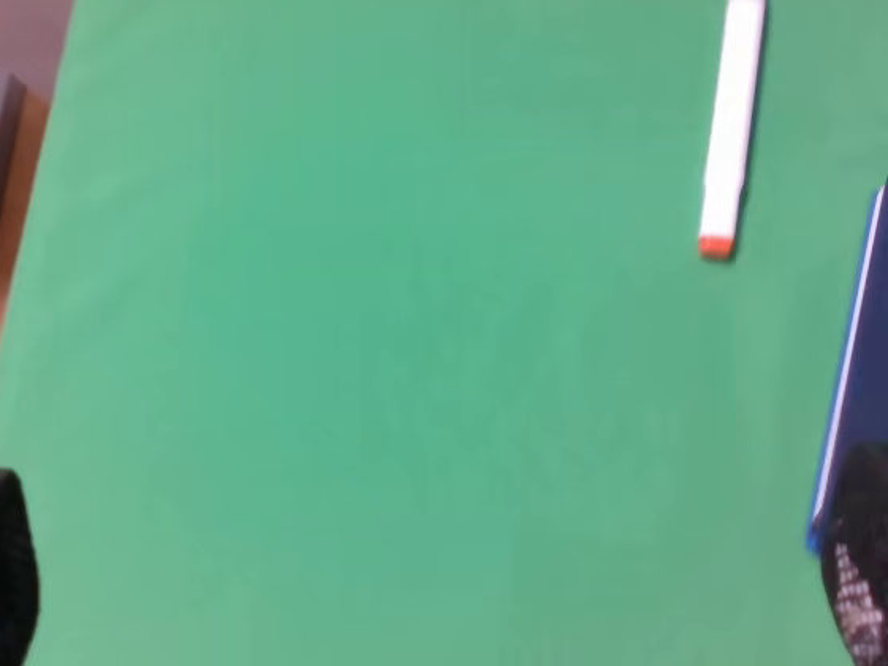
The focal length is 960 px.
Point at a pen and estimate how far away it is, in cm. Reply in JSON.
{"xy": [730, 90], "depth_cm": 41.8}
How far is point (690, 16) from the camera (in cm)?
44.4
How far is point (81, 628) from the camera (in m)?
0.406
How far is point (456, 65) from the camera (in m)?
0.454
